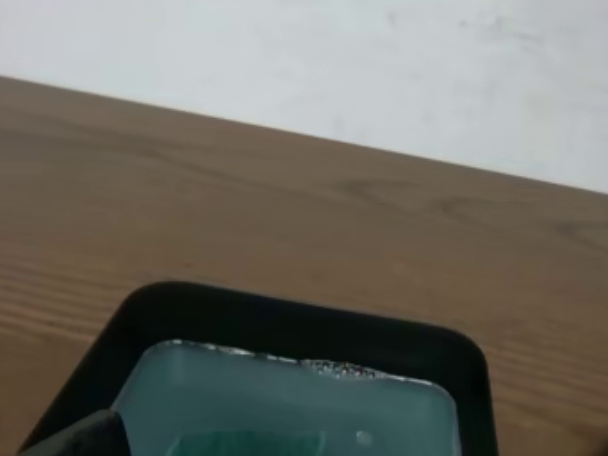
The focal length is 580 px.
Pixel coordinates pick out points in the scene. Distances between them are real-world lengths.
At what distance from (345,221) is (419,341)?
0.181m

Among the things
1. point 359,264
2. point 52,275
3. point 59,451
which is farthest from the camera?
point 359,264

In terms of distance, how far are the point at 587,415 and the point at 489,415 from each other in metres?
0.092

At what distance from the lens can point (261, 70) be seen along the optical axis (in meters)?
0.586

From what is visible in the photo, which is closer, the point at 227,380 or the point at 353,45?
the point at 227,380

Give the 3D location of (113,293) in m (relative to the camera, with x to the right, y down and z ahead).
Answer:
(-0.115, 0.040, 0.375)

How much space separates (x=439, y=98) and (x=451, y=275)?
214mm

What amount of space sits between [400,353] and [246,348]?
0.281ft

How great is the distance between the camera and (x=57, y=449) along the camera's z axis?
0.082 meters

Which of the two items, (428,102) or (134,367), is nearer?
(134,367)

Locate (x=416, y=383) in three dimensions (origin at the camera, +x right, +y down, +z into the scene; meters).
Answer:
(0.064, 0.088, 0.320)

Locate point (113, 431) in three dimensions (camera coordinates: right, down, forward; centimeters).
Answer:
(-3.0, 3.2, 9.6)

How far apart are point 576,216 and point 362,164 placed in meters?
0.216

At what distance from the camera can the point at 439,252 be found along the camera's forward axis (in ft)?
1.481

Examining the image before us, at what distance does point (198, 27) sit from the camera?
0.577 m

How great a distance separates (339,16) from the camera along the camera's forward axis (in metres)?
0.544

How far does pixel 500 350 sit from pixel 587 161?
11.92 inches

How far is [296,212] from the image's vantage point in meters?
0.480

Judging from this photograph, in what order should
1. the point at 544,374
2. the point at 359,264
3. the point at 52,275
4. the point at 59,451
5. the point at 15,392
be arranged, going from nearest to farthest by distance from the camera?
the point at 59,451
the point at 15,392
the point at 544,374
the point at 52,275
the point at 359,264

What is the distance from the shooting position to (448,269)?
17.06 inches

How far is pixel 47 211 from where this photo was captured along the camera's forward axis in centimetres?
44.6

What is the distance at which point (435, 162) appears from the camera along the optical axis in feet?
1.954
